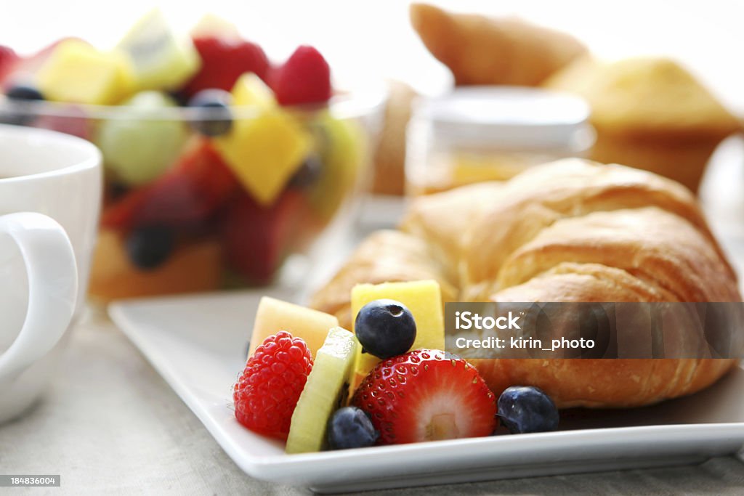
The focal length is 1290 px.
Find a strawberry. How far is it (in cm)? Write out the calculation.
Pixel: (427, 398)
Opposite edges: (354, 393), (495, 404)
Apparent size = sqrt((495 - 354)^2 + (404 - 393)^2) = 141 px
Actual size: about 3.5 cm
Distance = focal length * actual size / apparent size = 1290 * 3.5 / 141 = 32.0 cm
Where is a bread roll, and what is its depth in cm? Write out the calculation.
Pixel: (559, 263)
Opposite edges: (366, 242), (738, 293)
Apparent size = sqrt((738 - 366)^2 + (293 - 242)^2) = 375 px
Actual size: about 10.5 cm
Distance = focal length * actual size / apparent size = 1290 * 10.5 / 375 = 36.1 cm
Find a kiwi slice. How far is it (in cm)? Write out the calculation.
Pixel: (322, 391)
Opposite edges: (298, 452), (346, 330)
Apparent size = sqrt((346 - 298)^2 + (452 - 330)^2) = 131 px
Actual size: about 3.2 cm
Distance = focal length * actual size / apparent size = 1290 * 3.2 / 131 = 31.5 cm
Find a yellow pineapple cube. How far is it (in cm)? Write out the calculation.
Pixel: (264, 143)
Opposite edges: (251, 74), (272, 202)
Apparent size = sqrt((272 - 251)^2 + (202 - 74)^2) = 130 px
Actual size: about 4.2 cm
Distance = focal length * actual size / apparent size = 1290 * 4.2 / 130 = 41.7 cm
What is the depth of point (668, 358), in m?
0.34
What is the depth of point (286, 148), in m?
0.42
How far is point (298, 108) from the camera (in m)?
0.43
